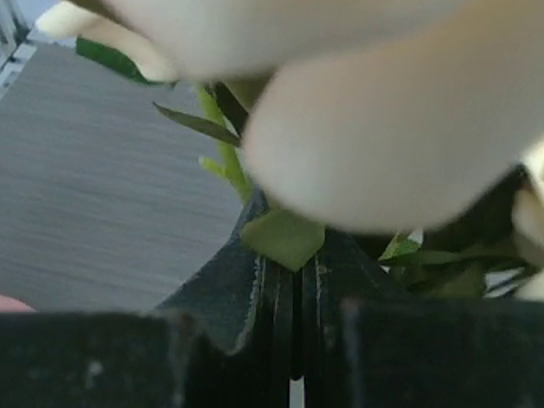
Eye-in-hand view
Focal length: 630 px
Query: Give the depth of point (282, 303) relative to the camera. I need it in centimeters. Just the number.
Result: 9.6
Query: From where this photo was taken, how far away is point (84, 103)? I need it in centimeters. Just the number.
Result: 62.1
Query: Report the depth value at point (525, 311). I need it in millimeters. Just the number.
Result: 35
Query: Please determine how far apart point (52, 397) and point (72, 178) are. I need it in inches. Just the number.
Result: 22.2
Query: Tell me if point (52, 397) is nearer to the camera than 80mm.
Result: Yes
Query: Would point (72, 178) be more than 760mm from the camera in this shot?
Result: No
